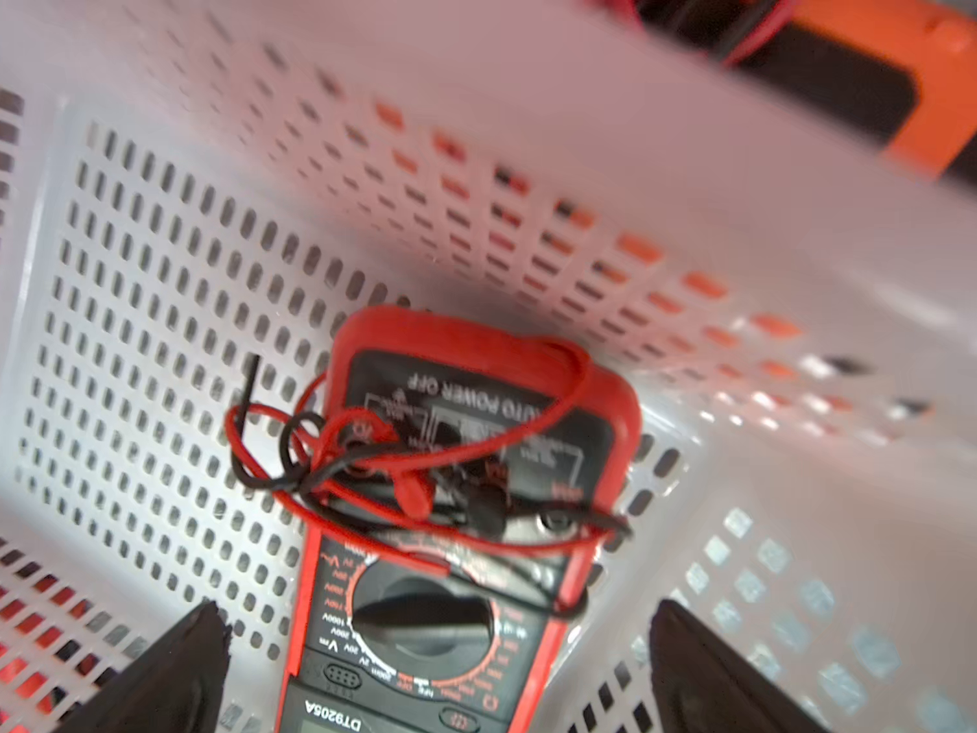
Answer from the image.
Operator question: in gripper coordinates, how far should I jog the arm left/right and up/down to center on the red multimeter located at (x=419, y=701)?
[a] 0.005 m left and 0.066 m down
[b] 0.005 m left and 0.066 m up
a
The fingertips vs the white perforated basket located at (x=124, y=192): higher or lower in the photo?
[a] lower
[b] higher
a
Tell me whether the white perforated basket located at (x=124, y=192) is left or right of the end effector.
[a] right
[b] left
b
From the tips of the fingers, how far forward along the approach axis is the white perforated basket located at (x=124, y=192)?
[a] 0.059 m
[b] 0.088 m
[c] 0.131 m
c
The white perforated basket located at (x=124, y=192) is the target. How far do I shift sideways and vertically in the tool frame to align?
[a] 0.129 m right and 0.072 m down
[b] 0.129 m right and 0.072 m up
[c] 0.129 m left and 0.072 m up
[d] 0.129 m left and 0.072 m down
c
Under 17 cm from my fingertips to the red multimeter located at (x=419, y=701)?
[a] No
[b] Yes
b
